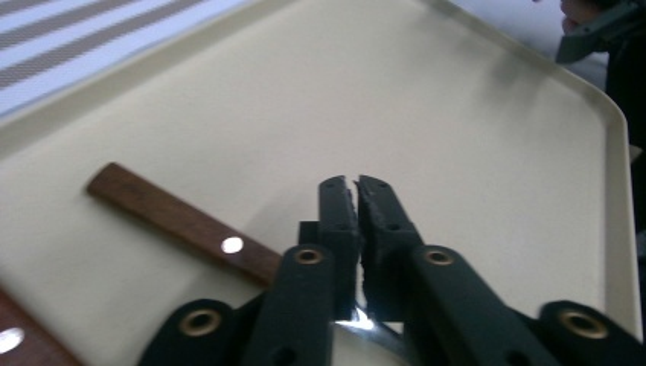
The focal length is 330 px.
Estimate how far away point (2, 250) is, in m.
0.113
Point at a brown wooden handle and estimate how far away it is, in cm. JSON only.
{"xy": [118, 186], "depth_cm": 13.1}
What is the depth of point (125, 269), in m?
0.120
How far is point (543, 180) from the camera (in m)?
0.213
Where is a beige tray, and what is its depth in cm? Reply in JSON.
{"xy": [313, 90], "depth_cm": 19.9}
